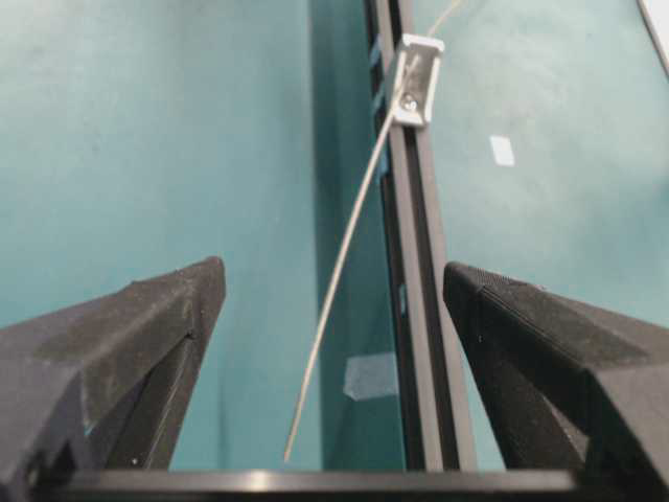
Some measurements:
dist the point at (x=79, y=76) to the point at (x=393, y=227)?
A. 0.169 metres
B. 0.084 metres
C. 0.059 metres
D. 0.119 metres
A
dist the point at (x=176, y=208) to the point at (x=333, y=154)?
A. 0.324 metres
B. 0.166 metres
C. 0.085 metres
C
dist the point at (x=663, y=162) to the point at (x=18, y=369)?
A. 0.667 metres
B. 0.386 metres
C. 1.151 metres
B
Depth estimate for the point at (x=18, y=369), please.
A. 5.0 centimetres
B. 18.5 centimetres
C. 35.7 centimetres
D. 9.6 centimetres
D
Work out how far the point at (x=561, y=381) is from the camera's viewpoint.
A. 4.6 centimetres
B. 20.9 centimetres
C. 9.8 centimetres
C
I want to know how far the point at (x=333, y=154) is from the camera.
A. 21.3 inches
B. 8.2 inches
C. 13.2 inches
C
